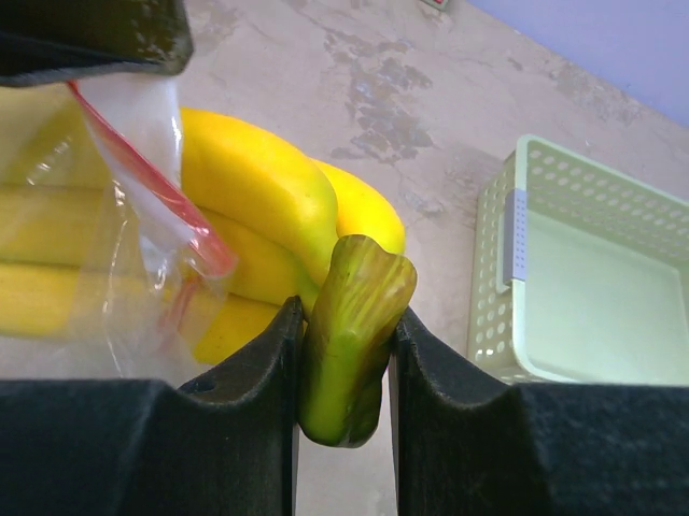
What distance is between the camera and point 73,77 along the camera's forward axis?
4.44 inches

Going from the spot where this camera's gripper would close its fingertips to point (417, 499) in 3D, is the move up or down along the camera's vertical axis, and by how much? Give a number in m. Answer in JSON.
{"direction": "down", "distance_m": 0.030}

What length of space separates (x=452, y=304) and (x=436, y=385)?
1.004 ft

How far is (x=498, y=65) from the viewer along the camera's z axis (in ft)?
1.73

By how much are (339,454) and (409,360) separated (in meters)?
0.23

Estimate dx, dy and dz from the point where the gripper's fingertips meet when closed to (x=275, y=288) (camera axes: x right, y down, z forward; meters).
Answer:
(-0.027, -0.007, 0.007)

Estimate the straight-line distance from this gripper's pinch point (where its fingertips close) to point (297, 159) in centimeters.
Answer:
5.6

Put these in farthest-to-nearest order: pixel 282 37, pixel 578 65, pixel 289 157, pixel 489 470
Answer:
pixel 578 65
pixel 282 37
pixel 289 157
pixel 489 470

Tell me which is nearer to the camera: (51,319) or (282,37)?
(51,319)

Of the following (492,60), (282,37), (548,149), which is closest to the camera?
(548,149)

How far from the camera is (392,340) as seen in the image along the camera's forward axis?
11.2 cm

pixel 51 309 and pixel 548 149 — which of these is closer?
pixel 51 309

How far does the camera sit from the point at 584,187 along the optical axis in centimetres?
39.8

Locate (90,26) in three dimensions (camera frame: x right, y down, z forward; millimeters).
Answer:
(-70, -64, 112)

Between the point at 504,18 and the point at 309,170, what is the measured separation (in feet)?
1.83

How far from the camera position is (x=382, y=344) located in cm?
10.6

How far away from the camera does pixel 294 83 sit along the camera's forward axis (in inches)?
16.05

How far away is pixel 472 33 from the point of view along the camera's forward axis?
533mm

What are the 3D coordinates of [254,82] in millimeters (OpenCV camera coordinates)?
(-91, -170, 393)

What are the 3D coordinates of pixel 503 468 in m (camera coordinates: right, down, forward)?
(0.014, 0.019, 0.040)

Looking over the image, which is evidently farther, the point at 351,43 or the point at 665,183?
the point at 665,183

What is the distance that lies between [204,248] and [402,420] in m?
0.10

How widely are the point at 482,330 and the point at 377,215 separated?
208mm

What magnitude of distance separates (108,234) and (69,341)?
0.148 feet

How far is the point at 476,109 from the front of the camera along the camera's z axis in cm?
48.1

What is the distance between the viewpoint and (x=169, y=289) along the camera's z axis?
162mm

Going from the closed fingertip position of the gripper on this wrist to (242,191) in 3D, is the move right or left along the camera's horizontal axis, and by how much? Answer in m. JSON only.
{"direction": "left", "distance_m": 0.037}
